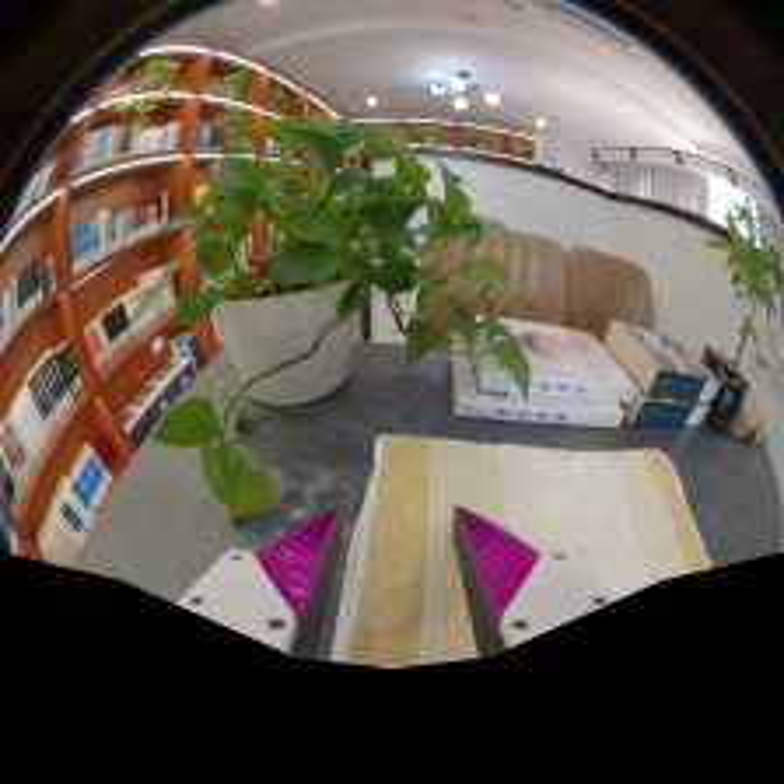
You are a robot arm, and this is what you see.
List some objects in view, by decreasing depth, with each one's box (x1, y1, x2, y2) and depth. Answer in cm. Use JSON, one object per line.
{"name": "green potted plant", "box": [420, 126, 441, 147], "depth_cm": 314.5}
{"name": "green potted plant", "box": [472, 133, 494, 150], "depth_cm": 312.1}
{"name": "brown leather chair", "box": [567, 245, 651, 340], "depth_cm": 77.5}
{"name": "brown leather chair", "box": [430, 231, 567, 326], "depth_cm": 69.9}
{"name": "white book", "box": [476, 318, 637, 402], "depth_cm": 32.2}
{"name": "white book", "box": [452, 354, 623, 427], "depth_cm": 30.3}
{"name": "white plant pot", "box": [214, 280, 354, 406], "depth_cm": 25.6}
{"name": "beige striped cloth", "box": [332, 434, 710, 668], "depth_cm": 18.7}

